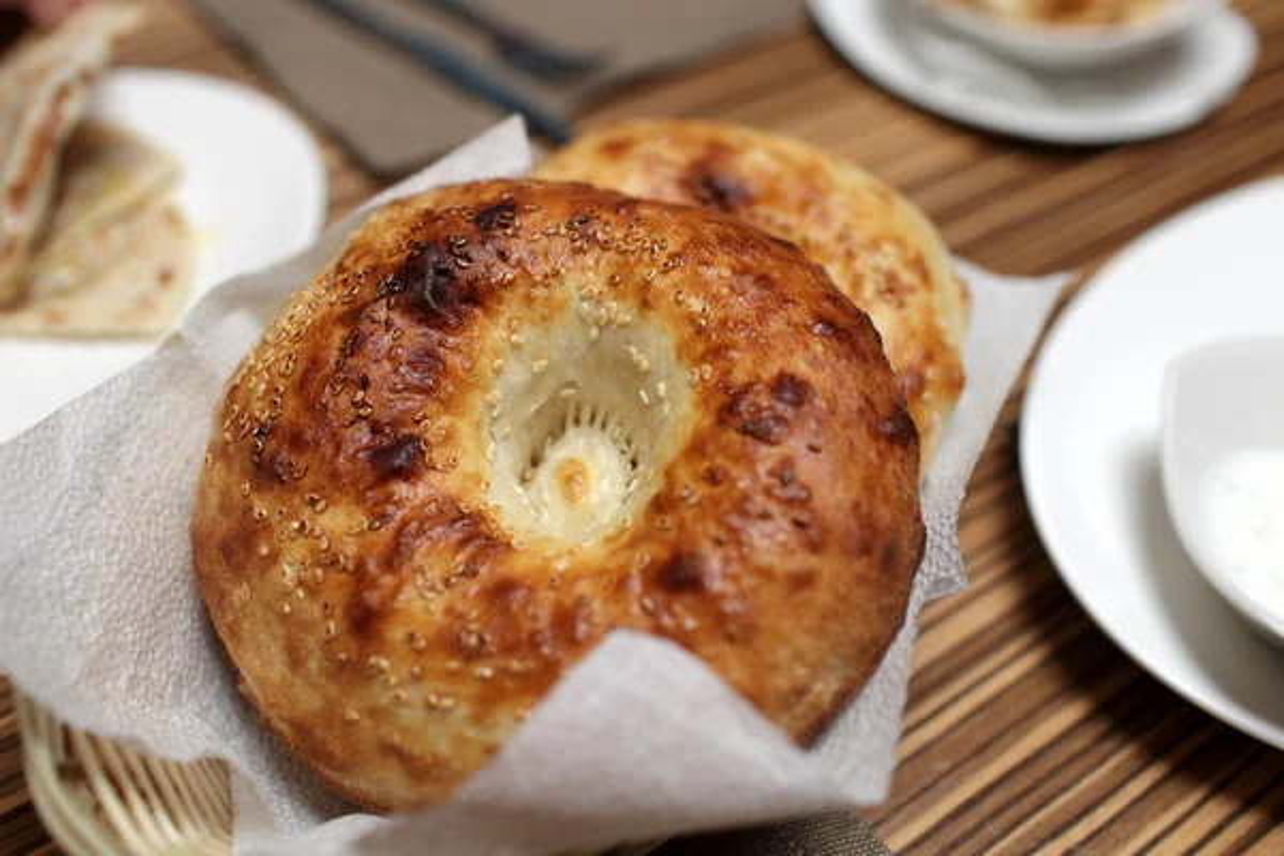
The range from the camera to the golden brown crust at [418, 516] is 45 centimetres.
